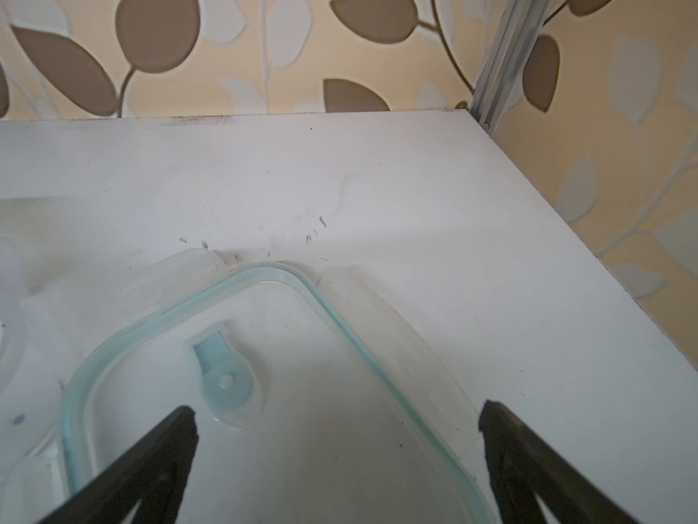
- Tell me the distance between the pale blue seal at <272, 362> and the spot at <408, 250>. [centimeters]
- 14.0 cm
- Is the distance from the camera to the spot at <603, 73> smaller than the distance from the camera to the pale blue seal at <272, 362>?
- No
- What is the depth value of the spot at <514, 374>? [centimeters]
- 19.5 cm
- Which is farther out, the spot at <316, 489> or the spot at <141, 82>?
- The spot at <141, 82>
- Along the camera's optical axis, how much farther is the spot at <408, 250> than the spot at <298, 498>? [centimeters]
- 11.2 cm
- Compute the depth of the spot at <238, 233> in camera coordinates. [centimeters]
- 25.3 cm
